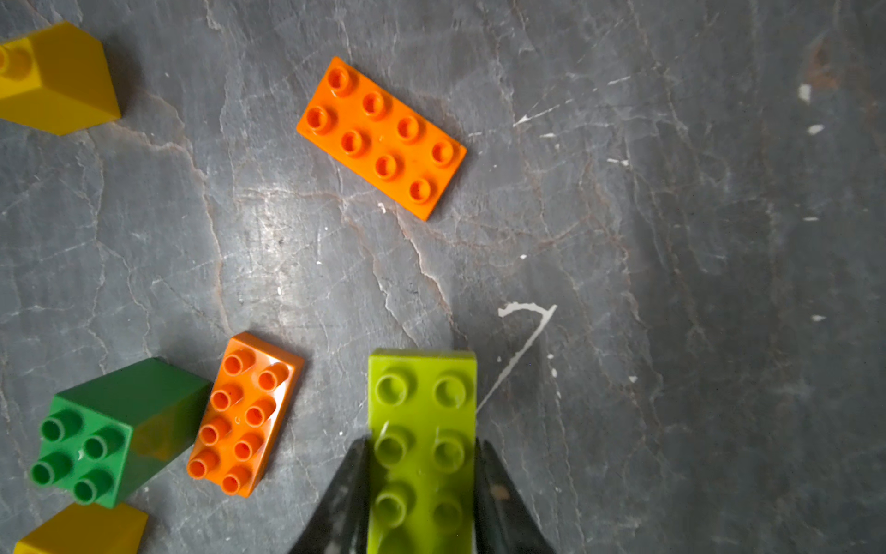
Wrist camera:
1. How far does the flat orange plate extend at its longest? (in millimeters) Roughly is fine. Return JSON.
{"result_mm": 63}
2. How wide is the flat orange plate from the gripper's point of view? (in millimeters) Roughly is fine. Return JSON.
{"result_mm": 32}
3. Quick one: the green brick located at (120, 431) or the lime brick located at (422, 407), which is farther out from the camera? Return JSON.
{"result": "green brick"}
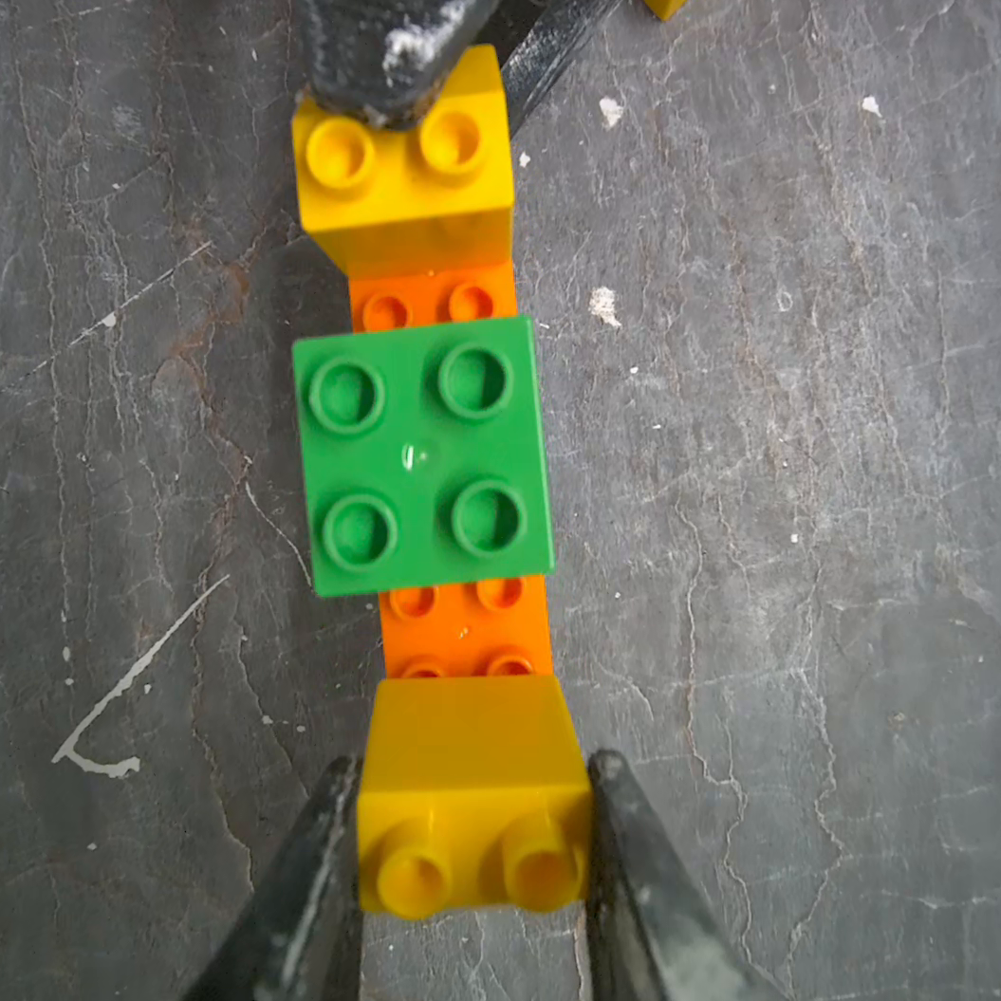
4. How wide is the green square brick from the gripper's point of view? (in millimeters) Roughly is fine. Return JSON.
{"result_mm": 35}
